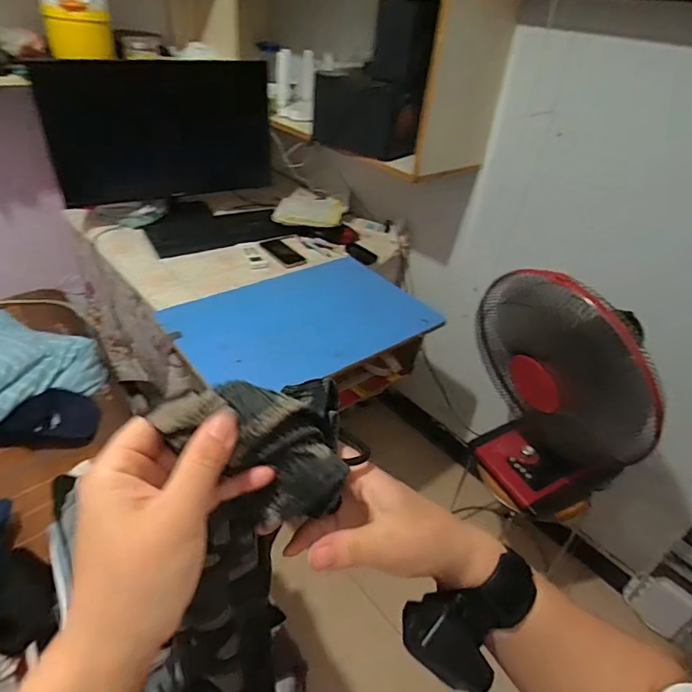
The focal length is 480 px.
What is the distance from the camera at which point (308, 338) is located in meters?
1.201

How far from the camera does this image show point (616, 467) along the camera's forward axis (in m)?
1.134

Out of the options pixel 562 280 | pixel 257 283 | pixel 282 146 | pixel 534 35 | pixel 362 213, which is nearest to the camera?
pixel 562 280

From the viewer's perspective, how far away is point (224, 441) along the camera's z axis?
24.6cm

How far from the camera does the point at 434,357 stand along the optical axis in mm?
1853

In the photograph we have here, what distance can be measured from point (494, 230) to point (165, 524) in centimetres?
144.8

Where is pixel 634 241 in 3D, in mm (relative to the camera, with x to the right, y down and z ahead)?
(658, -238, 1094)

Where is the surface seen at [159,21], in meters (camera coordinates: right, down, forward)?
(-0.615, -1.070, 1.588)

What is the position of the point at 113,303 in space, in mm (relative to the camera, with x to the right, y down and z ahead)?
(-773, -141, 1604)

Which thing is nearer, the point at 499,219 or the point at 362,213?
the point at 499,219

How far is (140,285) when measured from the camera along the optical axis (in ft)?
4.216

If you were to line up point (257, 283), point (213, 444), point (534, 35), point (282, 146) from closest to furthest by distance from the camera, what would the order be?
point (213, 444)
point (534, 35)
point (257, 283)
point (282, 146)

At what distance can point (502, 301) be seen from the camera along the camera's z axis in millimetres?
1077

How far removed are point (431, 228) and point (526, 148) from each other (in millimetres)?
410

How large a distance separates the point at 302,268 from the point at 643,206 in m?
0.873

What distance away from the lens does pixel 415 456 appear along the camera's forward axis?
1985 mm

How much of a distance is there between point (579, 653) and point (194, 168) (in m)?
1.613

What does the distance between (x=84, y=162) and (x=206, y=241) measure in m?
0.406

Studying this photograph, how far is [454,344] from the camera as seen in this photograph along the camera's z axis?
1729mm

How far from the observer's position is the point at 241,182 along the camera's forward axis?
1.633 metres

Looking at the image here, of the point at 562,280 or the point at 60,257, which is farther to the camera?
the point at 60,257

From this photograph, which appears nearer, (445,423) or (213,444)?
(213,444)

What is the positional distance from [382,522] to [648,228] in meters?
1.047
